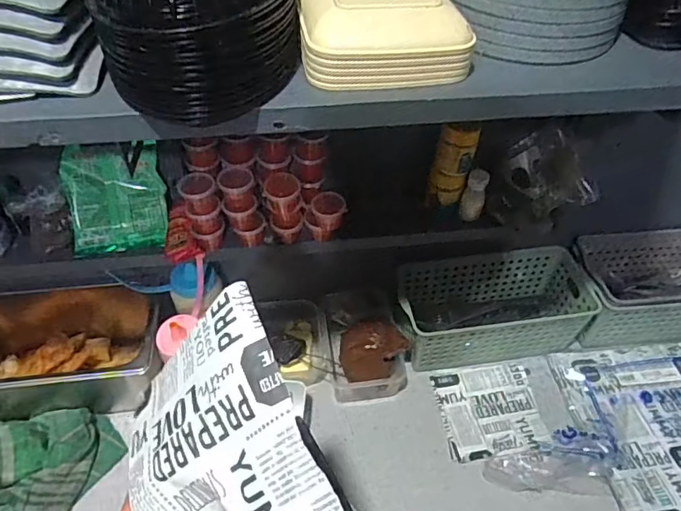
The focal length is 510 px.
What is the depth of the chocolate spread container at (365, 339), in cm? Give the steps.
Opposite edges: (363, 288), (363, 401)
Real span ≈ 17.2 cm
Apparent span = 401 - 288 = 113 px
Depth = focal length · real span / apparent span = 510 · 17.2 / 113 = 77.6 cm
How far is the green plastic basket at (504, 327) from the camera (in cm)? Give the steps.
Opposite edges: (407, 317), (594, 291)
Real span ≈ 29.3 cm
Apparent span = √((594 - 407)² + (317 - 291)²) = 189 px
Depth = focal length · real span / apparent span = 510 · 29.3 / 189 = 79.1 cm
